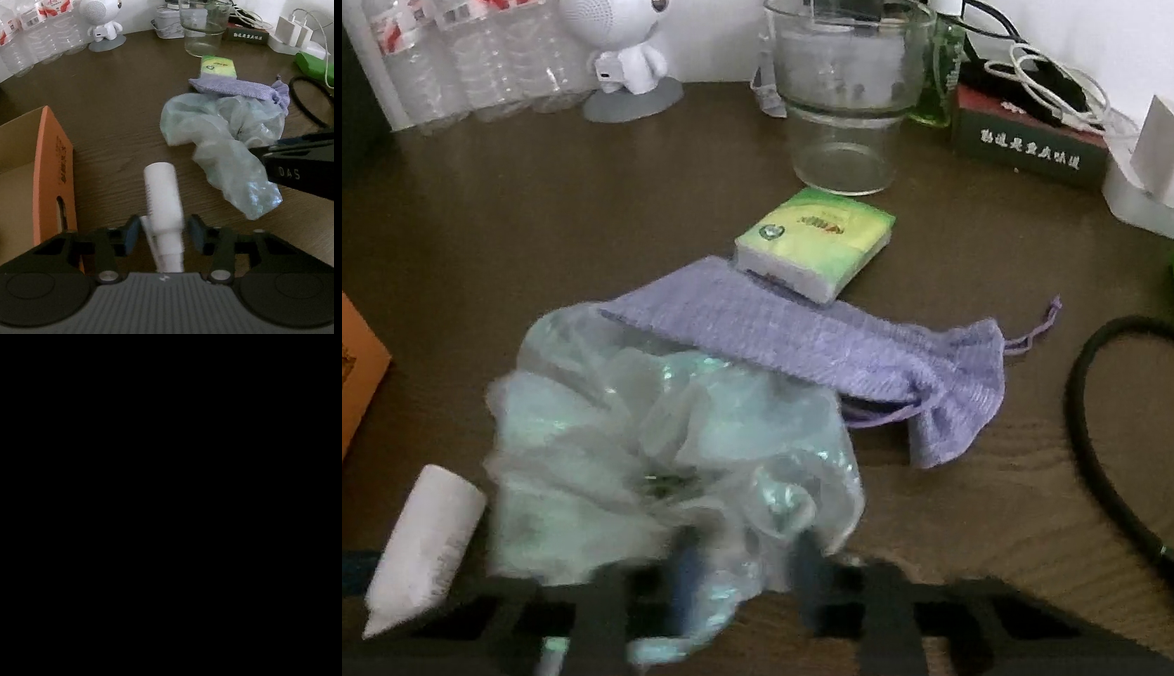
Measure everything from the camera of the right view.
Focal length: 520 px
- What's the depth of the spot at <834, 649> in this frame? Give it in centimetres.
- approximately 14.1 centimetres
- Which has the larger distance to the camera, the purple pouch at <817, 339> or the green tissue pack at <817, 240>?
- the green tissue pack
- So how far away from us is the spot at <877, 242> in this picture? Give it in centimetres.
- approximately 23.3 centimetres
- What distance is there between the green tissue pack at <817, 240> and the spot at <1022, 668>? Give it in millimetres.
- approximately 190 millimetres
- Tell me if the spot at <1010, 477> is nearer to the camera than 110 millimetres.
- no
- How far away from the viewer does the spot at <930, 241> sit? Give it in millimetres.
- approximately 259 millimetres
